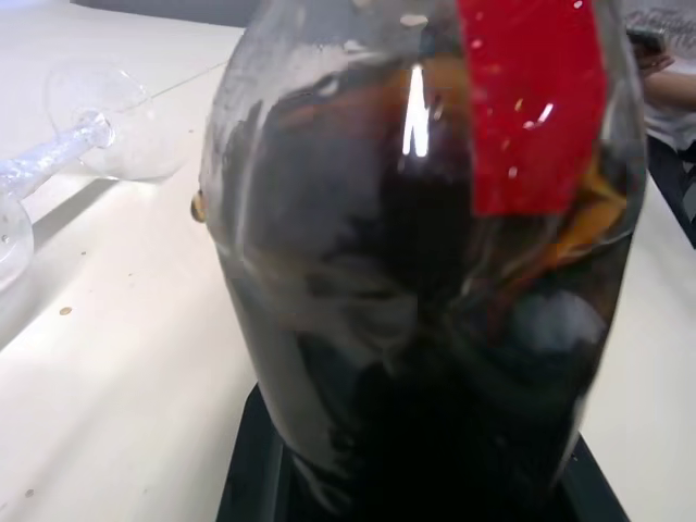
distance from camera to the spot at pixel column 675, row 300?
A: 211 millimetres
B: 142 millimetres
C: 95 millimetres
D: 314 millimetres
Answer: A
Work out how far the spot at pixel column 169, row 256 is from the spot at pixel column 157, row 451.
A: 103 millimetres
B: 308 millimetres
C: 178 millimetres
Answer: A
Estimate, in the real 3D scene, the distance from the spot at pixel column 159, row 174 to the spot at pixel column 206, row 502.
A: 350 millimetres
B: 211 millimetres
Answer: B
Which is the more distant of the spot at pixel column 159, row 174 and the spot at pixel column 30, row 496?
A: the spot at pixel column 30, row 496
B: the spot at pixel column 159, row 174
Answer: B
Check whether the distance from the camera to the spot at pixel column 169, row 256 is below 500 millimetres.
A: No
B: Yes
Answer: B
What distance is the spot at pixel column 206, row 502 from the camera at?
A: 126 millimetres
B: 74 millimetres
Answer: A
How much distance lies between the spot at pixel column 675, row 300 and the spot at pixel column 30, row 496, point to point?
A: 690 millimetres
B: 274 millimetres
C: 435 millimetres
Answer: B
